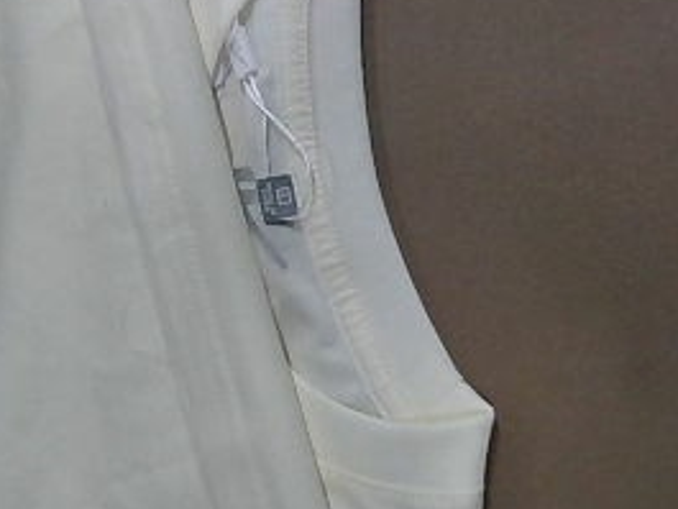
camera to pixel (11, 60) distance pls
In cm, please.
Its depth is about 42.6 cm.

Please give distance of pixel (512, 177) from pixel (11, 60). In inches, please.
The distance is about 7.5 in.

